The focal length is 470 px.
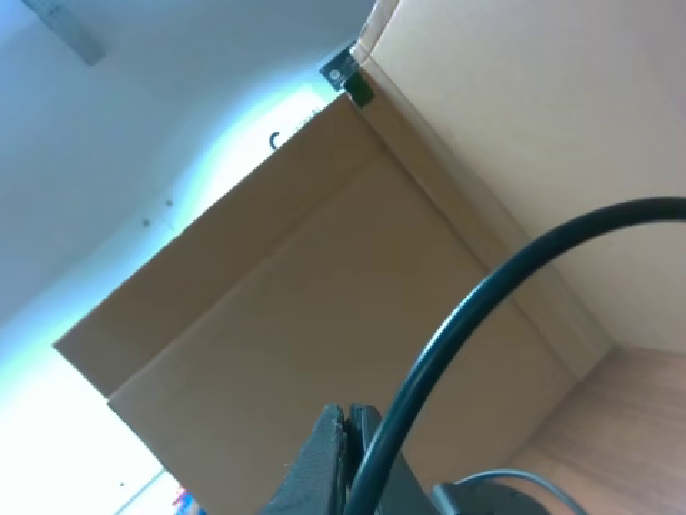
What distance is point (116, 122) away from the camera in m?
2.169

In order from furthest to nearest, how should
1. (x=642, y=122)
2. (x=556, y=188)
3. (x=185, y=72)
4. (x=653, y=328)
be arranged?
(x=185, y=72)
(x=653, y=328)
(x=556, y=188)
(x=642, y=122)

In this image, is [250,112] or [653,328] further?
[250,112]

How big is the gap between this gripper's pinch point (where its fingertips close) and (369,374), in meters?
0.806

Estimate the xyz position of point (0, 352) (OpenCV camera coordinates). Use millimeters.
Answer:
(-1489, 414, 2029)

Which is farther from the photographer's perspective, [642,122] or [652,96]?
[642,122]

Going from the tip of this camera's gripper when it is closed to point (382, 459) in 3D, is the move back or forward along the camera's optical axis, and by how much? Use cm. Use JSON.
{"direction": "back", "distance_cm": 2.7}

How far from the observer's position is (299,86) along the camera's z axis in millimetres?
2370

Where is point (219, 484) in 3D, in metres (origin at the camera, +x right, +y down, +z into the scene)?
(-0.220, 0.404, 0.828)

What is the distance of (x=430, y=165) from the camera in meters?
0.909

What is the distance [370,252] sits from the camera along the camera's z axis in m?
0.896

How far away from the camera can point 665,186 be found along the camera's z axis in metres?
0.567

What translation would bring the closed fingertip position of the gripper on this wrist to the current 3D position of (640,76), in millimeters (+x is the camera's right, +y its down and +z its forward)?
(321, -231, 396)

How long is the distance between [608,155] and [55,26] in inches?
96.08

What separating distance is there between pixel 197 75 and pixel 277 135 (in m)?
0.473

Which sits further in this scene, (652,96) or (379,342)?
(379,342)

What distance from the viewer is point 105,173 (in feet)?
7.061

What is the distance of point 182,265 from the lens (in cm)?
85.3

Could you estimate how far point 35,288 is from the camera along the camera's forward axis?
207.0cm

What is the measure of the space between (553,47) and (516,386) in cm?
61.7

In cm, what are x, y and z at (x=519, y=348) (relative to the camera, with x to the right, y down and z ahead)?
(34.7, 17.8, 90.0)

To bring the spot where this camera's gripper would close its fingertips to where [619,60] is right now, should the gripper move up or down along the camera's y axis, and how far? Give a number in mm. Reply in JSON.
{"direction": "up", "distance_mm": 250}

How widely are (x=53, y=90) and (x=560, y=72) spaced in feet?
7.448

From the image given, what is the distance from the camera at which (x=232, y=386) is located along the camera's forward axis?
0.849 metres

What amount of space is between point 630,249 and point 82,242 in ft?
7.101

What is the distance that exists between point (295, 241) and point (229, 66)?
1.747 m

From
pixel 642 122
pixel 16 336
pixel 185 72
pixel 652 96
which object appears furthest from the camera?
pixel 185 72
